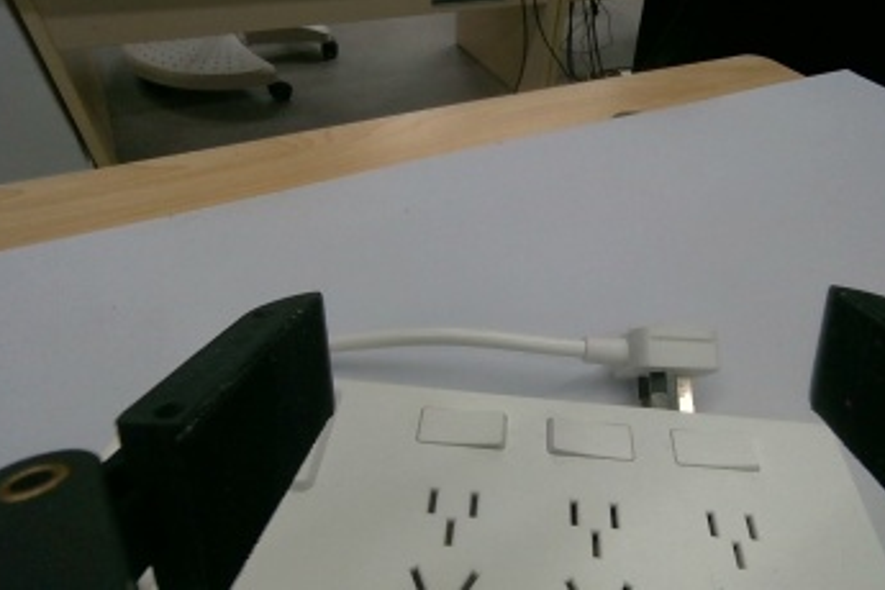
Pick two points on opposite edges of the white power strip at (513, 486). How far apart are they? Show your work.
Actual span ≈ 17.9 cm
Opposite edges: (311, 486), (852, 486)
Apparent span = 852 - 311 = 541 px
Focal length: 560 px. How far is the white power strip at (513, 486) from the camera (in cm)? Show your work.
Depth = focal length · actual span / apparent span = 560 · 17.9 / 541 = 18.5 cm
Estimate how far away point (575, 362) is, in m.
0.25
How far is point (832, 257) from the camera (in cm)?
32.1
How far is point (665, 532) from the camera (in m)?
0.17
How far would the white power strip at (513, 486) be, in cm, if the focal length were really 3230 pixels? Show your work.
Depth = focal length · actual span / apparent span = 3230 · 17.9 / 541 = 106.9 cm
